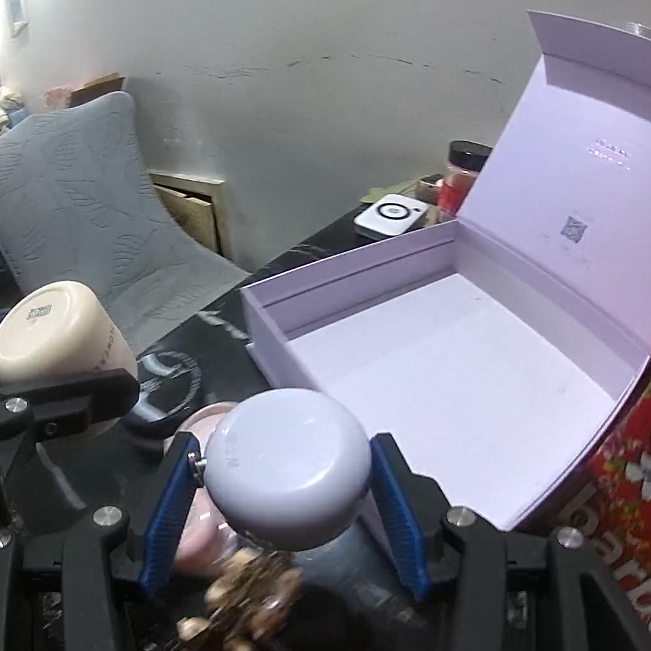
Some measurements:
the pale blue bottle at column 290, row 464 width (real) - 4.7 centimeters
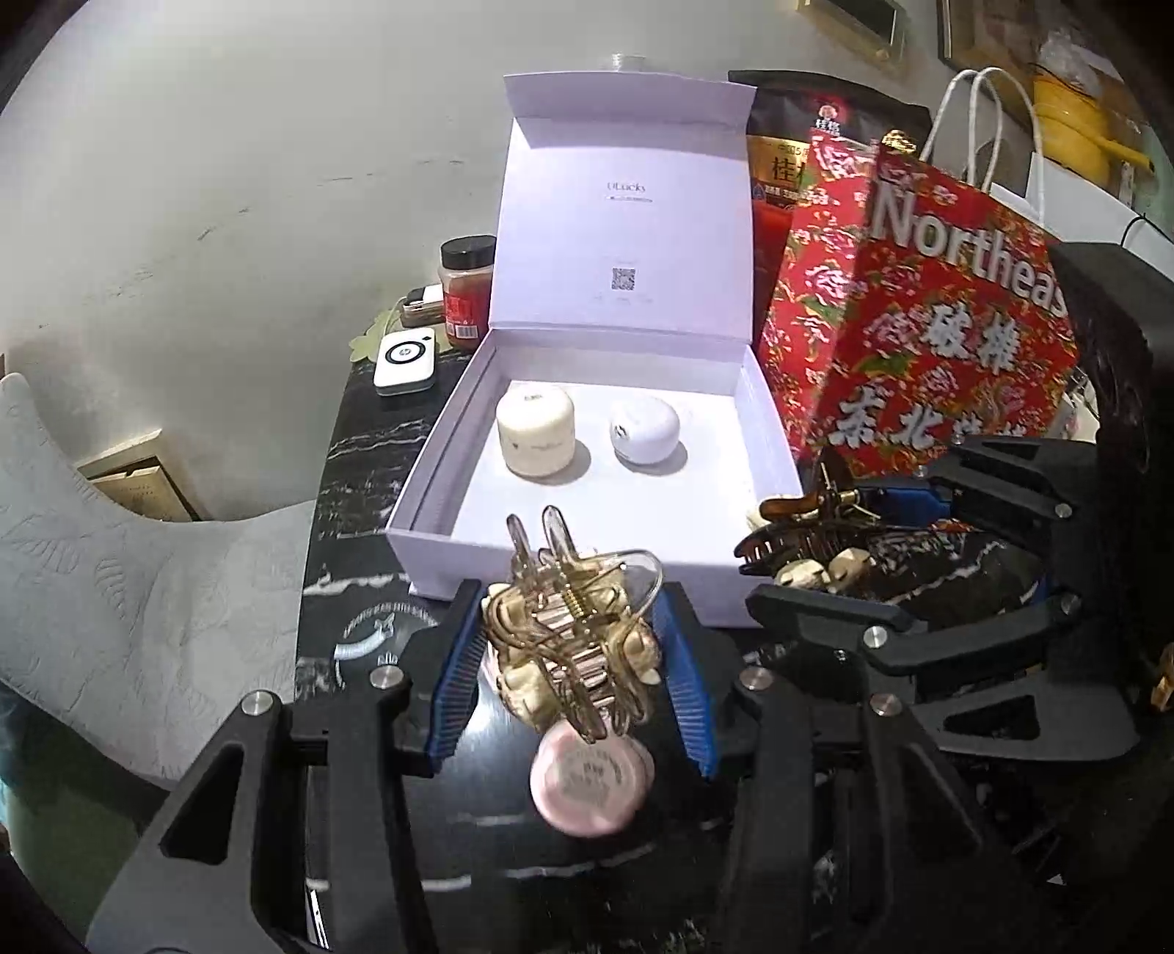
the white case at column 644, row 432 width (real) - 4.9 centimeters
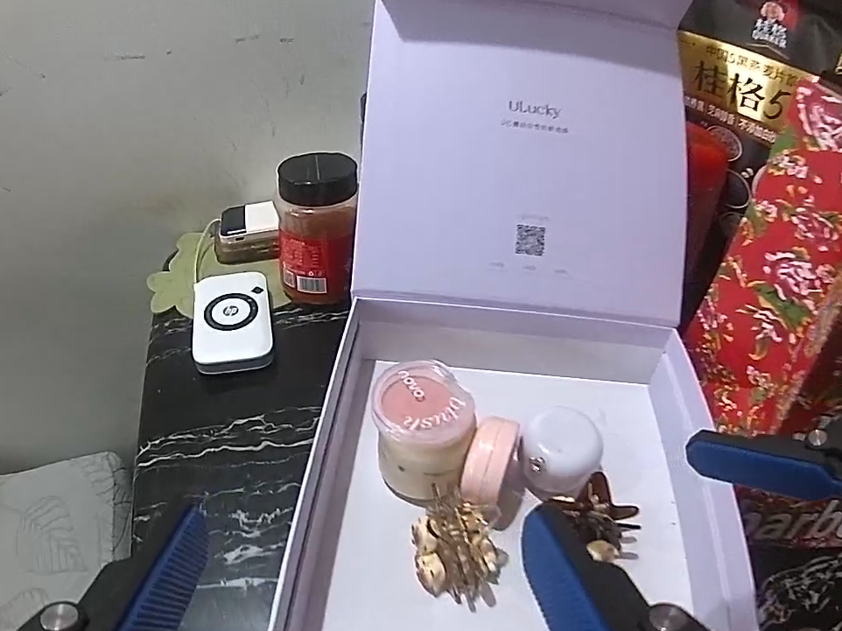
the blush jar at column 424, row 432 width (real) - 5.1 centimeters
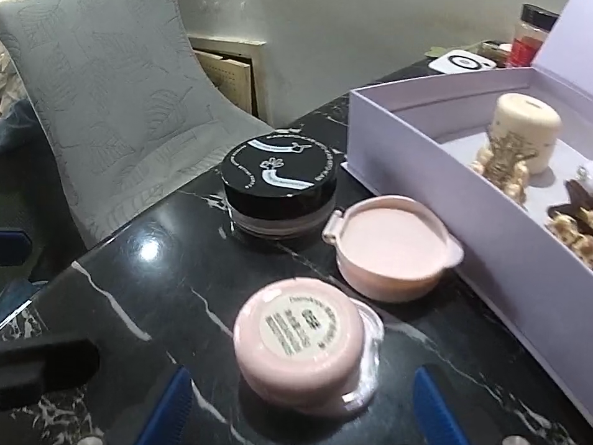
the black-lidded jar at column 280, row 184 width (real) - 6.0 centimeters
